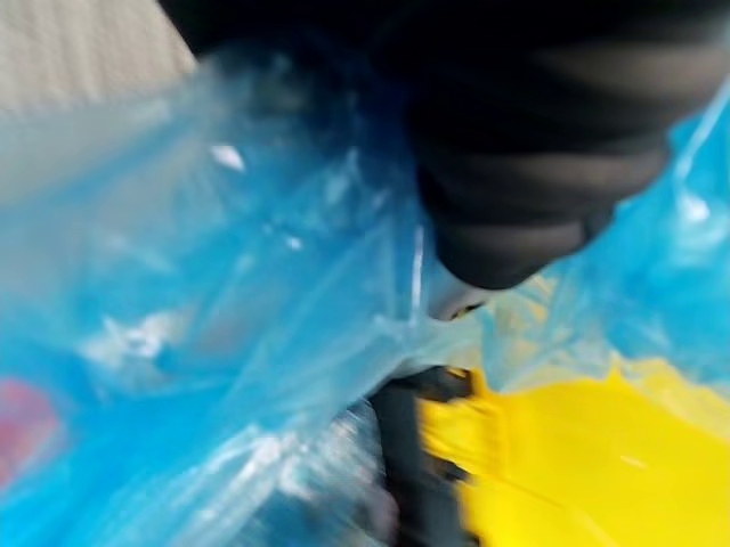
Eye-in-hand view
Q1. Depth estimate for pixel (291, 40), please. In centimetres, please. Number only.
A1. 7.9

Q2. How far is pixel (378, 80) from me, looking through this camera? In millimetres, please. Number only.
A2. 73

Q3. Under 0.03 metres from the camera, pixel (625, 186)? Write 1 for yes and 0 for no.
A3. 0

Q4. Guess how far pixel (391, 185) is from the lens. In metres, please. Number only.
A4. 0.081

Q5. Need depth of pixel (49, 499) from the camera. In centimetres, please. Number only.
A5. 11.2

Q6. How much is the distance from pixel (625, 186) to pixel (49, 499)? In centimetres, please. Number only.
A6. 17.9

